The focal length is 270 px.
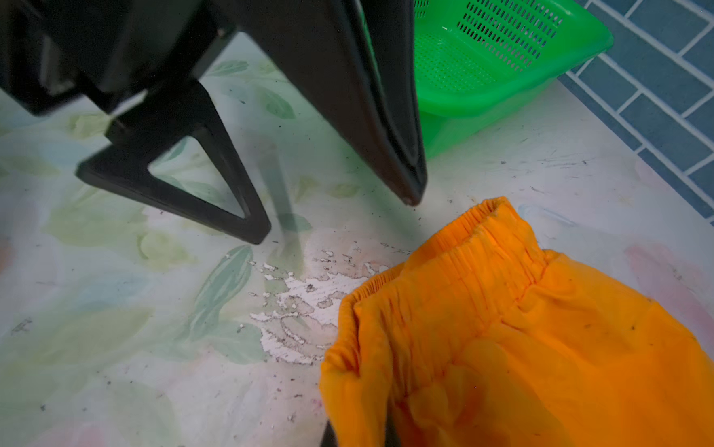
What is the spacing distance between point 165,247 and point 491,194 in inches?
11.22

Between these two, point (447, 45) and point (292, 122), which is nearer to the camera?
point (292, 122)

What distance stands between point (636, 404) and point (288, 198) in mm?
253

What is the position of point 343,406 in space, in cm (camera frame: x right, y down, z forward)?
(-0.4, 5.0, 7.8)

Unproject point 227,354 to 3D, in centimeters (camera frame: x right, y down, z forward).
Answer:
(-7.4, 7.1, 15.3)

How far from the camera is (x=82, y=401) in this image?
0.128 m

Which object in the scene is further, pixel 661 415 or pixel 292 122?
pixel 292 122

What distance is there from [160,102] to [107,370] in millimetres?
130

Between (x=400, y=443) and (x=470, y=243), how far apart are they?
118 millimetres

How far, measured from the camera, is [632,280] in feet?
0.861

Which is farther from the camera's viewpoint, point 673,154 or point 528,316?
point 673,154

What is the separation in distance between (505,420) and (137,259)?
0.757 feet

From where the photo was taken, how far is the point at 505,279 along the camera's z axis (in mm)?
166

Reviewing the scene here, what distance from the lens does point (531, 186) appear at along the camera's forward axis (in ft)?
0.991

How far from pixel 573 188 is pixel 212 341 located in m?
0.386

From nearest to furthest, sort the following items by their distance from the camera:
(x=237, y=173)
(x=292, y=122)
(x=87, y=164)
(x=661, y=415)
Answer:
(x=87, y=164), (x=237, y=173), (x=661, y=415), (x=292, y=122)

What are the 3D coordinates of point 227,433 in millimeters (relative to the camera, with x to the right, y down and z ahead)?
(-66, 101, 134)

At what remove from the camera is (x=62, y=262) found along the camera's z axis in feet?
0.519

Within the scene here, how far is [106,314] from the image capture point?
0.490ft

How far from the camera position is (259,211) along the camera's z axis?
135 mm

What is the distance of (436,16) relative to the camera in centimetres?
43.9

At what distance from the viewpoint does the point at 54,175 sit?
7.27 inches

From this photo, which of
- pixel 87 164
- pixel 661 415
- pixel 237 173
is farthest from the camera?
pixel 661 415
